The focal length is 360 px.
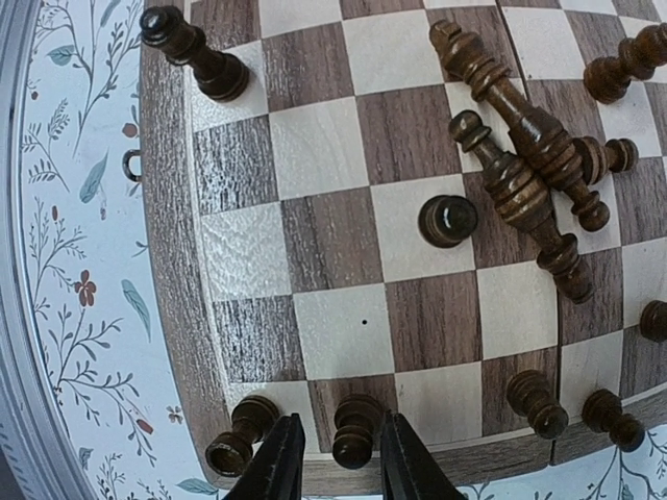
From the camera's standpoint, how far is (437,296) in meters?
0.108

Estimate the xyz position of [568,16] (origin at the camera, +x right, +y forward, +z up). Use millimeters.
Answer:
(89, 95, 88)

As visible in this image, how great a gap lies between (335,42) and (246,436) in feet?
0.439

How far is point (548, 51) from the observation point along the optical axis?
98mm

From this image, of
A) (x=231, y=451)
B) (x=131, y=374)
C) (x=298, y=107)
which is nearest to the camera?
(x=231, y=451)

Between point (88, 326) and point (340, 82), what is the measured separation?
0.569 ft

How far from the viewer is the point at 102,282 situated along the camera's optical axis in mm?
154

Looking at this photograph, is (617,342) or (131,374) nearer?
(617,342)

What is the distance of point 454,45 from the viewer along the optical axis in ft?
0.294

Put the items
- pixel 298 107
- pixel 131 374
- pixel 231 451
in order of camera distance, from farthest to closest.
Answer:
pixel 131 374, pixel 298 107, pixel 231 451

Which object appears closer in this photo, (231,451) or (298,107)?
(231,451)

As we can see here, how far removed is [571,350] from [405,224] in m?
0.075

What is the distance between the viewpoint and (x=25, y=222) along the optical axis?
0.162 metres

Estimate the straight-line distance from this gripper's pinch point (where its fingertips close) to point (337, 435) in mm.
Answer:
3

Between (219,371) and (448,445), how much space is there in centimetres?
8.7

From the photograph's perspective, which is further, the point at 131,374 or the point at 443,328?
the point at 131,374

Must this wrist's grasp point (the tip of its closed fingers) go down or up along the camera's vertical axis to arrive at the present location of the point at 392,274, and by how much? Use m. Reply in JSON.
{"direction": "up", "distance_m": 0.044}

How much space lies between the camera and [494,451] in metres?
0.107

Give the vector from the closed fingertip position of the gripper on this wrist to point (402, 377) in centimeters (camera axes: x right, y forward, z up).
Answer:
(2.1, 1.7, 0.9)

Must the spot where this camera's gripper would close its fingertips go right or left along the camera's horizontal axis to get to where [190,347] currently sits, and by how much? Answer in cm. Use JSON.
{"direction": "left", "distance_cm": 5.5}

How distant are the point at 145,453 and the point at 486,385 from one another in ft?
0.588

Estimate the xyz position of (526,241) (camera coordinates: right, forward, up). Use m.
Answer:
(0.061, 0.103, 0.002)

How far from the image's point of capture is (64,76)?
0.507 feet

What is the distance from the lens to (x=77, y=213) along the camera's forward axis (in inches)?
6.09

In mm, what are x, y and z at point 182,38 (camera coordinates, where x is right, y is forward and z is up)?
(-40, 76, 55)

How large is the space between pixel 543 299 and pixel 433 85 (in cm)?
7.9

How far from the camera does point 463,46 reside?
0.088 meters
